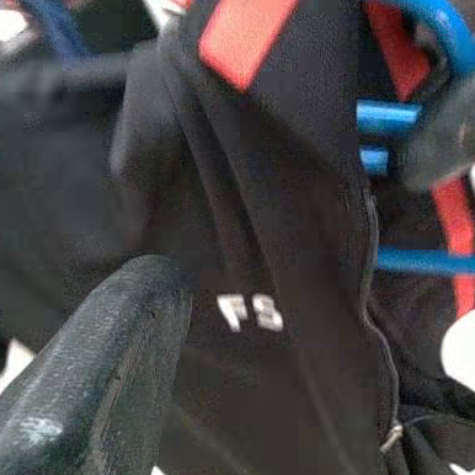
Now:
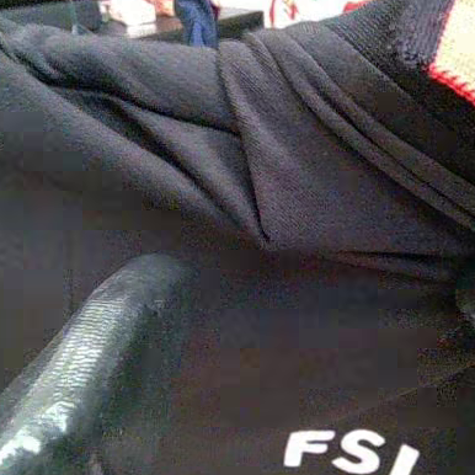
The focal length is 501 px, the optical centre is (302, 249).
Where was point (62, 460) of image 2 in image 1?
on the gripper
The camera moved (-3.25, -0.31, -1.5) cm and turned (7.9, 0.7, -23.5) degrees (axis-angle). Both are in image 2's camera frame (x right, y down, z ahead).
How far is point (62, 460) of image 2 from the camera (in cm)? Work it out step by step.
In image 1: it moves with the camera, so can't triangulate
Estimated depth: about 5.3 cm
